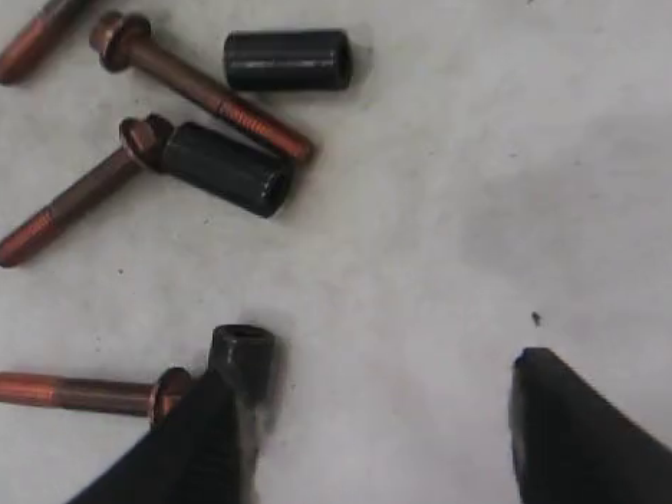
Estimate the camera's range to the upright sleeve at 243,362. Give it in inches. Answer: 8 inches or so.
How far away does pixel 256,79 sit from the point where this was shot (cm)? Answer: 19 centimetres from the camera.
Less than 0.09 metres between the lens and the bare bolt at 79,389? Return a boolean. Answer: false
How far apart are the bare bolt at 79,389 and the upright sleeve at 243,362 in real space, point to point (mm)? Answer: Somewhere around 52 millimetres.
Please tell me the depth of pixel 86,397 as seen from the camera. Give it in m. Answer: 0.21 metres from the camera.
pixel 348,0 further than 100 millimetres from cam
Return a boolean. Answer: true
